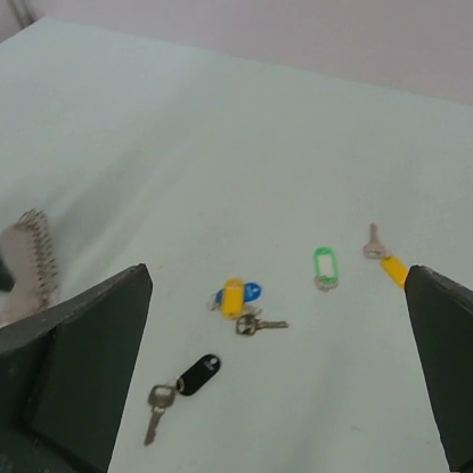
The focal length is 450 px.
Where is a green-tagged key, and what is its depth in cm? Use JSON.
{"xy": [325, 259], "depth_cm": 50.3}
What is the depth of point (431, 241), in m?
0.521
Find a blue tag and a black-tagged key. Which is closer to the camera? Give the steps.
Blue tag: at (251, 293), depth ≈ 47.6 cm
Black-tagged key: at (205, 367), depth ≈ 42.4 cm
Comparison: 42.4 < 47.6
Answer: black-tagged key
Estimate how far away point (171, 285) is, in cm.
48.7
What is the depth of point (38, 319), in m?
0.097
